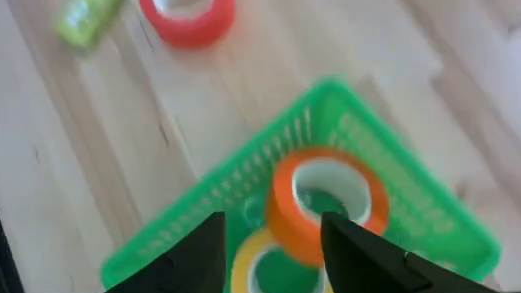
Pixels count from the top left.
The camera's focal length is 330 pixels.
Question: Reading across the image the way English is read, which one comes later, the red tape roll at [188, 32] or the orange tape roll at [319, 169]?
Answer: The orange tape roll.

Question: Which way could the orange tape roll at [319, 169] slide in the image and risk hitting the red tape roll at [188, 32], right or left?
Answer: Left.

